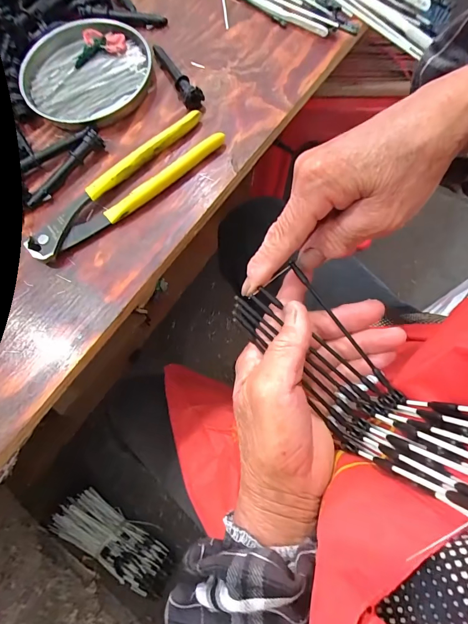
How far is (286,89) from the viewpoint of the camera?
13.44 inches

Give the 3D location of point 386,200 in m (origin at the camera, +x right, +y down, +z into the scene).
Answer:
(0.084, -0.061, 0.186)

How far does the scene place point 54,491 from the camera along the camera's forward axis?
0.89 m

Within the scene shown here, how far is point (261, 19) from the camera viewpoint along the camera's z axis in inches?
14.55

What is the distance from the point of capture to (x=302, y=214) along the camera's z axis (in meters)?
0.20

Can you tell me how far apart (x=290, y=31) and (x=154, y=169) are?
217 mm

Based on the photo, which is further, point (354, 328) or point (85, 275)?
point (85, 275)

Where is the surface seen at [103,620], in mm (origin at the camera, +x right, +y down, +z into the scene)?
(-297, 702, 765)

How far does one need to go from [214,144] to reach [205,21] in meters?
0.17

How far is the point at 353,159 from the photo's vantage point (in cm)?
18.2

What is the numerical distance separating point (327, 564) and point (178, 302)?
3.149ft

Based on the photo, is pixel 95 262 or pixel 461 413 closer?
pixel 461 413

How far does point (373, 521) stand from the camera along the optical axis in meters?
0.15

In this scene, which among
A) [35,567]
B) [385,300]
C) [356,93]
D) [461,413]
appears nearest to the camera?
[461,413]

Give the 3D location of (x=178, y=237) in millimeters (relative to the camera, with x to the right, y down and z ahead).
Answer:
(-51, -68, 307)

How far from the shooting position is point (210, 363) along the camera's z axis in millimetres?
974

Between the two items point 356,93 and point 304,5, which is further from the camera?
point 356,93

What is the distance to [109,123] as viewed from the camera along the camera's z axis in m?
0.34

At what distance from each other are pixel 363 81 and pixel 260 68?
1.348ft

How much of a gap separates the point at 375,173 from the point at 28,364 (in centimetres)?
29.4

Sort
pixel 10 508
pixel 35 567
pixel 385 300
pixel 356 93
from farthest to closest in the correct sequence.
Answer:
pixel 10 508
pixel 35 567
pixel 356 93
pixel 385 300

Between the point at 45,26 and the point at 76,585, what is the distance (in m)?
1.06

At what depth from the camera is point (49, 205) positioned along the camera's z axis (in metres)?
0.32
